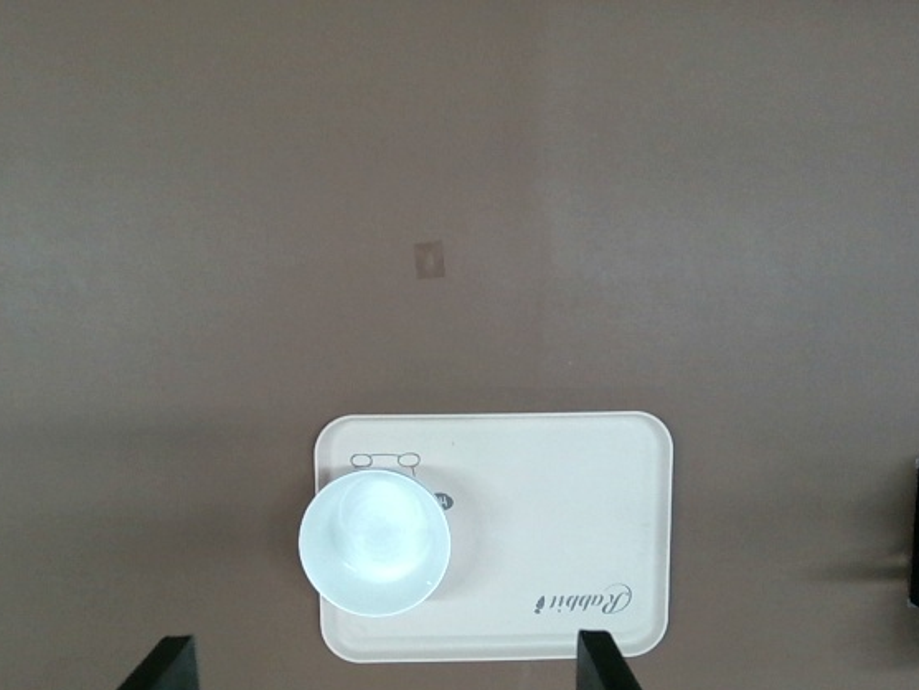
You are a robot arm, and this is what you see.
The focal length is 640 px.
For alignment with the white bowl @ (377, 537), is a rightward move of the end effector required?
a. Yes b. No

b. No

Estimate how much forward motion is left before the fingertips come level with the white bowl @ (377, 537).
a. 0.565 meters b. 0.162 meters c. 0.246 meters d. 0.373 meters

d. 0.373 meters

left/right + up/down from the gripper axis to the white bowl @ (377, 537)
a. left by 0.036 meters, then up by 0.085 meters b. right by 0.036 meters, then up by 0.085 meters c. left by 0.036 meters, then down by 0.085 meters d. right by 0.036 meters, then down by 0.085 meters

c. left by 0.036 meters, then down by 0.085 meters

